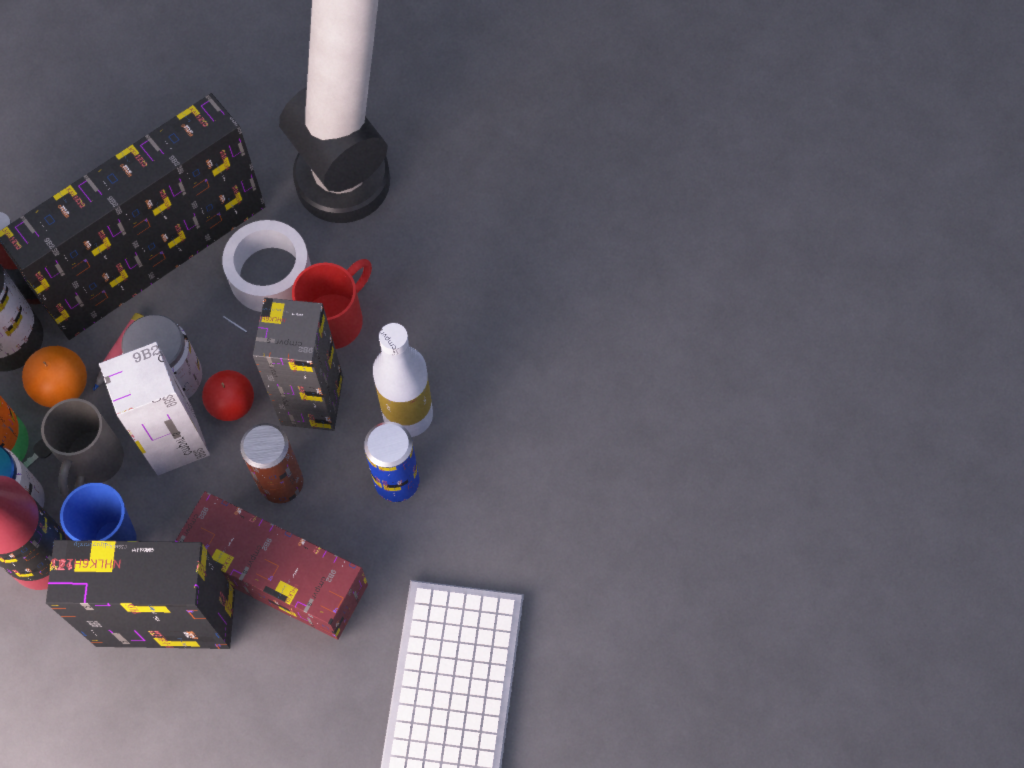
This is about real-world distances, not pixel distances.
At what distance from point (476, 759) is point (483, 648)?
12.2 centimetres

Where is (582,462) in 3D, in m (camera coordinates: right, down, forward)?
(0.083, 0.093, 1.850)

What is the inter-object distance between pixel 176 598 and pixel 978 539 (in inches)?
35.75

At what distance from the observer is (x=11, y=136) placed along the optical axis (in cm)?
202.2

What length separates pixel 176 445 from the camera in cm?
179.2

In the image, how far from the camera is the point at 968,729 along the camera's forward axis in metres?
1.730

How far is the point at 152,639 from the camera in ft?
5.675

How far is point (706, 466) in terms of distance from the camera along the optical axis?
1847 millimetres

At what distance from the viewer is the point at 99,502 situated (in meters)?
1.772

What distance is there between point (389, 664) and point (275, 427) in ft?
0.972

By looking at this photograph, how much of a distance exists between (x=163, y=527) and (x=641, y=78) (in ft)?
2.747

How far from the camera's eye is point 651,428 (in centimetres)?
186.5

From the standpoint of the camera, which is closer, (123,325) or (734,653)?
(734,653)

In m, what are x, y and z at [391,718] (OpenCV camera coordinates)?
(-0.133, 0.368, 1.725)

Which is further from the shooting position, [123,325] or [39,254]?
[123,325]

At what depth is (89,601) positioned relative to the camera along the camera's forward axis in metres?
1.583

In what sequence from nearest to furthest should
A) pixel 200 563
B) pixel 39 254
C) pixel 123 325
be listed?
pixel 200 563
pixel 39 254
pixel 123 325
